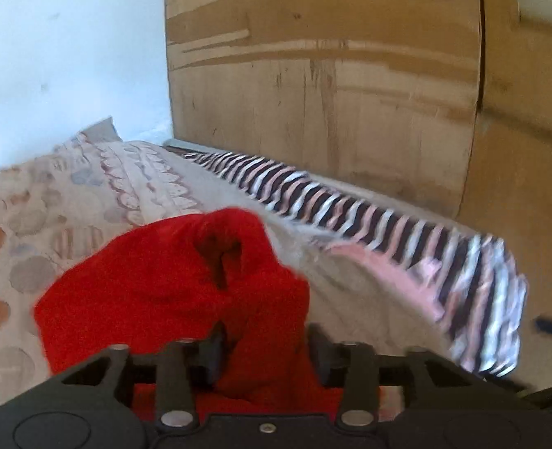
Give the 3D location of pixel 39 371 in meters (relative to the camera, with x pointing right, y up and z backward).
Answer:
(-0.223, -0.132, -0.200)

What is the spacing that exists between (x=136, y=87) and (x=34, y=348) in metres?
1.370

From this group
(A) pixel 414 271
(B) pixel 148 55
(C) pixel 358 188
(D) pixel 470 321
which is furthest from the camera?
(B) pixel 148 55

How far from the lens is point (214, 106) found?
116.8 centimetres

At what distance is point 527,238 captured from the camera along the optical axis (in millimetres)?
512

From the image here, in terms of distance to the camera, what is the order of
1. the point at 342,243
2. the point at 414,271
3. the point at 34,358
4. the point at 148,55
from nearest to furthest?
the point at 34,358, the point at 414,271, the point at 342,243, the point at 148,55

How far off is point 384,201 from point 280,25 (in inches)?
24.05

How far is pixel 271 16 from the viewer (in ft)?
2.649

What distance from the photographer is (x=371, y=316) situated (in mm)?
269

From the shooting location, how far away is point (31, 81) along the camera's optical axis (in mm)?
889

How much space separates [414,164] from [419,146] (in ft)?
0.152

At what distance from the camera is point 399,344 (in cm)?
23.5

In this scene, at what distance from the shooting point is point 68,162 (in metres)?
0.560

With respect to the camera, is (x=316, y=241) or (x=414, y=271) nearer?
(x=414, y=271)

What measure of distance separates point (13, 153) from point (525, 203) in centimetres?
173.1

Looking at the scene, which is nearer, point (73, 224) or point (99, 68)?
point (73, 224)

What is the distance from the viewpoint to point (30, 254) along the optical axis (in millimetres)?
333

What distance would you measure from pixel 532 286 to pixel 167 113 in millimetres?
1618

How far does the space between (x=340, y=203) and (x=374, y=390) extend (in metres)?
0.494

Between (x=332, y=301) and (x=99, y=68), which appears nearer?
(x=332, y=301)

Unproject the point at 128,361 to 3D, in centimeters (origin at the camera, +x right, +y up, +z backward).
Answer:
(-4.6, -4.2, -8.1)

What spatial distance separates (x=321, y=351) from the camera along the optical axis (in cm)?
10.0

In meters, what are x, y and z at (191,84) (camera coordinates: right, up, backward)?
(-0.363, 0.624, -1.227)
